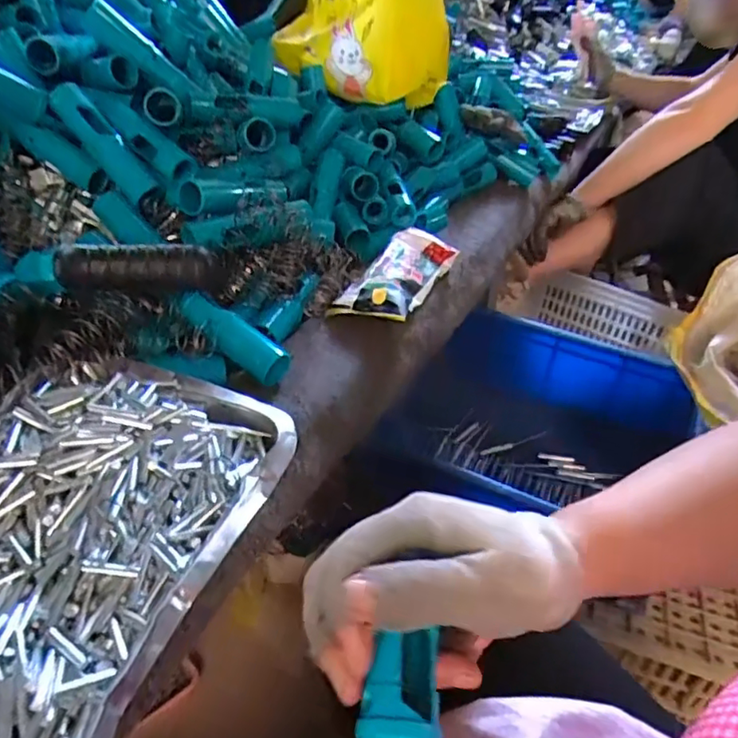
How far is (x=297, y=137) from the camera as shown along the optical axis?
0.653 m

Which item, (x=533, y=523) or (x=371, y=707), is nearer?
(x=371, y=707)

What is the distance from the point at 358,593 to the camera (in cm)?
21.7

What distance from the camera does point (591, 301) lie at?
134.5 centimetres

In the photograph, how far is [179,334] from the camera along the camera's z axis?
436 mm

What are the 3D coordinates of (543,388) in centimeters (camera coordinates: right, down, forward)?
(25.0, 2.8, 83.5)

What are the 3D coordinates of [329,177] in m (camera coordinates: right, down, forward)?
(-0.044, -0.212, 0.644)

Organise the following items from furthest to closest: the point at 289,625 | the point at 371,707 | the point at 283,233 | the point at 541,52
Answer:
the point at 541,52
the point at 289,625
the point at 283,233
the point at 371,707

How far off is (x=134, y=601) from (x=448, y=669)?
0.149m

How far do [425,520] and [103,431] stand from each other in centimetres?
19.8

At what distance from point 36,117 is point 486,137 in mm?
570

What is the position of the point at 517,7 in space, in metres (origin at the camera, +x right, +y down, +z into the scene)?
(0.447, -1.086, 1.748)

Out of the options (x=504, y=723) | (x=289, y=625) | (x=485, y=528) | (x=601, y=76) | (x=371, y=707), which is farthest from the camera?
(x=601, y=76)

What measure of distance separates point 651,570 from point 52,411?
1.107 ft

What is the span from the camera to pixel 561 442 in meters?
0.835

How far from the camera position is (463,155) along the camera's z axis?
0.765m

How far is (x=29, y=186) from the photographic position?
539 mm

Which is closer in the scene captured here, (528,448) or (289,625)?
(528,448)

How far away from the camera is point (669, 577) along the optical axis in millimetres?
291

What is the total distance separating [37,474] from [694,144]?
3.614 feet

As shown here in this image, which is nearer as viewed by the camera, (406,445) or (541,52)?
(406,445)

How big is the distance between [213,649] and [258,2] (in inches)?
39.95

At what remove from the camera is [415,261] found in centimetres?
58.8
